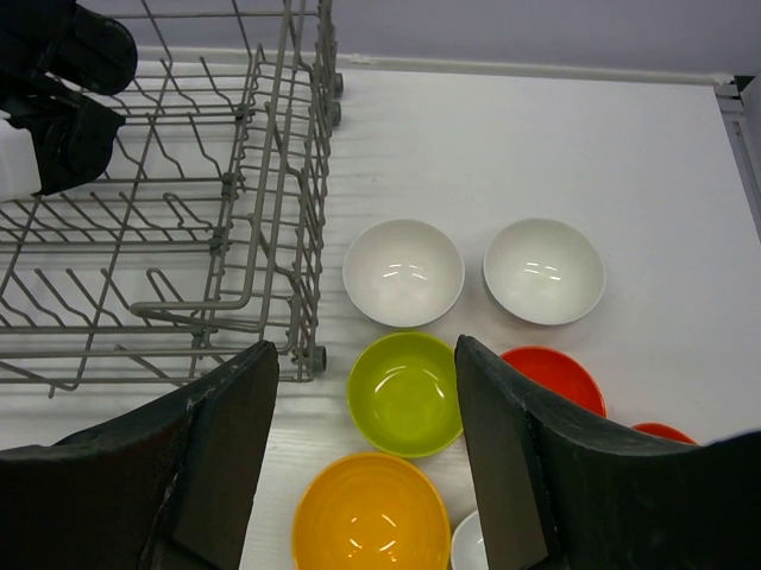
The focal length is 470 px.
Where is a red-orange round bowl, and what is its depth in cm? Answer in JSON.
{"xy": [548, 367], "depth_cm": 43.6}
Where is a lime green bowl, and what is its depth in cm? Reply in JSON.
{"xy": [402, 380], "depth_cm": 45.7}
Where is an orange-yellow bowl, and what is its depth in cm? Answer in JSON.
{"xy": [371, 513], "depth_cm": 39.6}
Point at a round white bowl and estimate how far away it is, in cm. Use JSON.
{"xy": [469, 552], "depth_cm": 38.6}
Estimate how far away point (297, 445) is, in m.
0.44
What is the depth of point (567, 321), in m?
0.44
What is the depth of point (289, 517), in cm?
41.5
